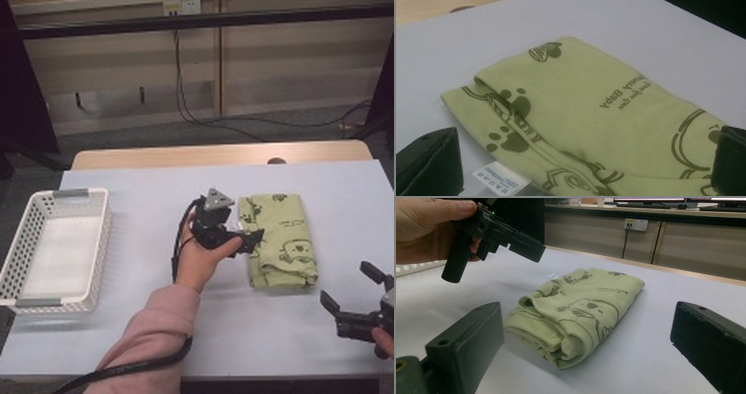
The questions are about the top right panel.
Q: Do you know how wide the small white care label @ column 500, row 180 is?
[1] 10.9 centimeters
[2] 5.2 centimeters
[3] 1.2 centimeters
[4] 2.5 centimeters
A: 4
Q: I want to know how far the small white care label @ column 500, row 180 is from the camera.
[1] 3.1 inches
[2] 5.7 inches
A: 2
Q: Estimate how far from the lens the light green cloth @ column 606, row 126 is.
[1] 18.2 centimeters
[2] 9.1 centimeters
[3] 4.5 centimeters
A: 1
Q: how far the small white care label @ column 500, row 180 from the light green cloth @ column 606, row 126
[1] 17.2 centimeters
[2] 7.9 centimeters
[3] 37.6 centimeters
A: 2
